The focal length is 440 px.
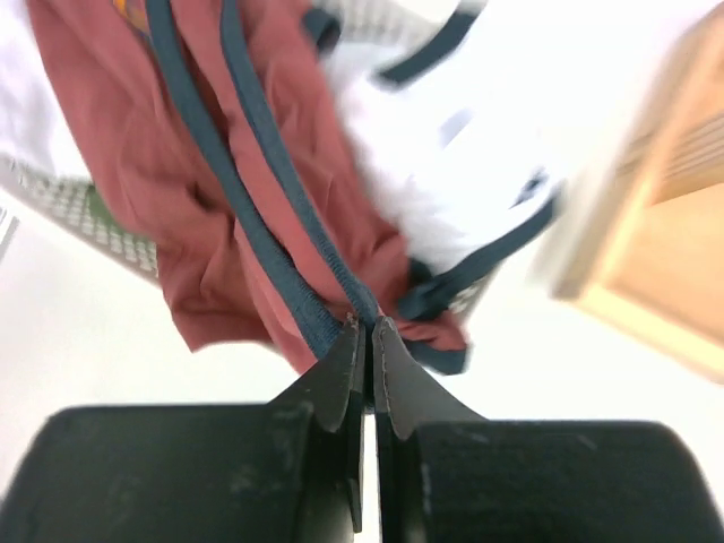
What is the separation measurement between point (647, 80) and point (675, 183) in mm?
120

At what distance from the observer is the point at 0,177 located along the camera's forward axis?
27.6cm

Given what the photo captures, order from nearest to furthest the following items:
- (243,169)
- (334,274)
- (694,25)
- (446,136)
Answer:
(334,274)
(243,169)
(446,136)
(694,25)

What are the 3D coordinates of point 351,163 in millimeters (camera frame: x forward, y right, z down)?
(233, -9, -57)

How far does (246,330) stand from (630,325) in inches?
9.74

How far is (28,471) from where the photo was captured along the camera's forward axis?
32mm

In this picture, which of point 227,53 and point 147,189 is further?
point 147,189

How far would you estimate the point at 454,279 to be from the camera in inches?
10.55

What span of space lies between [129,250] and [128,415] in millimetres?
288

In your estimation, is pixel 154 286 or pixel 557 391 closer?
pixel 154 286

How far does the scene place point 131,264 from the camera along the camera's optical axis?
274 mm

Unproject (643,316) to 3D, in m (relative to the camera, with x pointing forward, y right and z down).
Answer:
(0.289, 0.182, 0.029)

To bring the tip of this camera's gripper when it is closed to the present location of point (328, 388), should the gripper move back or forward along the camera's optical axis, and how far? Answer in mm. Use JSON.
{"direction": "back", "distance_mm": 62}

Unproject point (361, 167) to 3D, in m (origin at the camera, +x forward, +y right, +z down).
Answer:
(0.230, -0.003, -0.054)

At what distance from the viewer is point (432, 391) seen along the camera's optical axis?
0.085 meters

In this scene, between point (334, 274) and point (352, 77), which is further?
point (352, 77)

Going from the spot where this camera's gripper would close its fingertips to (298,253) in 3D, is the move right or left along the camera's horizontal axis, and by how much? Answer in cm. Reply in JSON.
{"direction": "left", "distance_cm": 2.6}

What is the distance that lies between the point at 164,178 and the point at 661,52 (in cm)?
38.9

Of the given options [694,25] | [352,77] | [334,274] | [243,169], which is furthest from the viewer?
[694,25]

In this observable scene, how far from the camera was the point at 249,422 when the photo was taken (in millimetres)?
34

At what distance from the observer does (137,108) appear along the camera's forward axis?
26.3cm

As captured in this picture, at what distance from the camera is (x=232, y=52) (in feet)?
0.657

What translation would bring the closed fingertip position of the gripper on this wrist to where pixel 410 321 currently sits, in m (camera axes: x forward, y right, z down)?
(0.104, 0.023, 0.009)

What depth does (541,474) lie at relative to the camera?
3.1cm

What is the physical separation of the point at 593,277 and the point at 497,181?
0.416ft

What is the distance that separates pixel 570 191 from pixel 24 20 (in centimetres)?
39.6

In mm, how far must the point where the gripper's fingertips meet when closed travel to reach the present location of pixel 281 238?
50
